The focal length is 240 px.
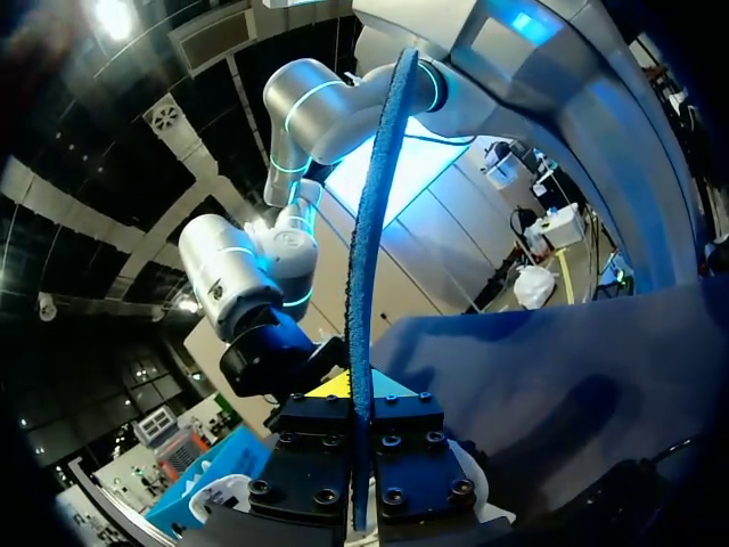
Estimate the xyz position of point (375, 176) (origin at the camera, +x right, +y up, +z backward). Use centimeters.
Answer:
(0.4, 3.1, -6.8)

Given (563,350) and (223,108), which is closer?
(563,350)

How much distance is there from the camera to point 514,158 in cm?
194.7

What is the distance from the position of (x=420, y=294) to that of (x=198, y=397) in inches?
266.31

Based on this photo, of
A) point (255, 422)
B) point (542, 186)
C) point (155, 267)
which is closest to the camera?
point (542, 186)

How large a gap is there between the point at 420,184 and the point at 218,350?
2.572m

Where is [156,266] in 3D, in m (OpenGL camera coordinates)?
(-5.366, 0.337, -4.558)

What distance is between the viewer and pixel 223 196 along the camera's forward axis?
15.894 feet

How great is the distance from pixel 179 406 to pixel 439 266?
7611mm

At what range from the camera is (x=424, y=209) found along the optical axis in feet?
7.368

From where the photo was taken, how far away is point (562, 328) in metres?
0.219

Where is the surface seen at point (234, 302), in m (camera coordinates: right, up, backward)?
(-0.134, -0.024, -0.224)

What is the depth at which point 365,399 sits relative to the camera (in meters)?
0.079

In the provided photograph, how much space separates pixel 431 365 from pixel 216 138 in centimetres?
530.7

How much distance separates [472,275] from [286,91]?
2352mm

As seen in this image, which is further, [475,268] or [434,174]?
[475,268]

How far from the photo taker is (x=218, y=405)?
4.702 metres

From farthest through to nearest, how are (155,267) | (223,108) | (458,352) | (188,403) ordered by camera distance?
(188,403), (155,267), (223,108), (458,352)

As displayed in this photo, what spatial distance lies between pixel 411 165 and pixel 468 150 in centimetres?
136.4

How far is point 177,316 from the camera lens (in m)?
5.432

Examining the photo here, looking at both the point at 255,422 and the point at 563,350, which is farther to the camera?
the point at 255,422

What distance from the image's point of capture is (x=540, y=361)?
21.5 centimetres

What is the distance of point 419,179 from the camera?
5.583ft
